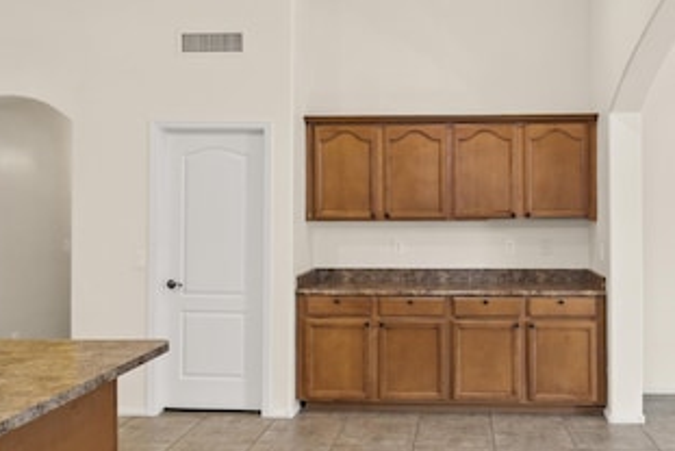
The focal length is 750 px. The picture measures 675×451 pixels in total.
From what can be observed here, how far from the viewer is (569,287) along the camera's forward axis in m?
5.41

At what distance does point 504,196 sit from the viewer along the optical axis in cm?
571

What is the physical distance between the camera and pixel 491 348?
17.8 feet

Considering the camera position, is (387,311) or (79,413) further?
(387,311)

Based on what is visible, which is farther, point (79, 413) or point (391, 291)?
point (391, 291)

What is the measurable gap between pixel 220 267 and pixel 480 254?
207 centimetres

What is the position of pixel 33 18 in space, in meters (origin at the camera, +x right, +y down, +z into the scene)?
(-2.25, -1.56, 5.99)

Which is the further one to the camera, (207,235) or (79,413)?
(207,235)

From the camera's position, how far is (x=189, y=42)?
5.77 metres

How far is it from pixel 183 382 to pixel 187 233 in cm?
115

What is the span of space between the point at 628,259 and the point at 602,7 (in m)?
1.91

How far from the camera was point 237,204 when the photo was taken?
19.1ft

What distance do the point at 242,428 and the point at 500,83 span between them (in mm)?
3340

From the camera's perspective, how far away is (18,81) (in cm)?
601

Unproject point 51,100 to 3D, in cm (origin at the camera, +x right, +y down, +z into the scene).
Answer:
(-213, -94, 597)

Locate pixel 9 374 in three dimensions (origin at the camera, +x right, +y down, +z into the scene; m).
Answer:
(-1.19, 0.55, 2.91)

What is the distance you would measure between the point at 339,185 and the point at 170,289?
1514mm

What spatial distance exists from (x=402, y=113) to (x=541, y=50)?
124 centimetres

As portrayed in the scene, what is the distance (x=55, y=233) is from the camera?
7450 millimetres

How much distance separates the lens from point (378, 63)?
618cm

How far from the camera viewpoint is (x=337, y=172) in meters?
5.92
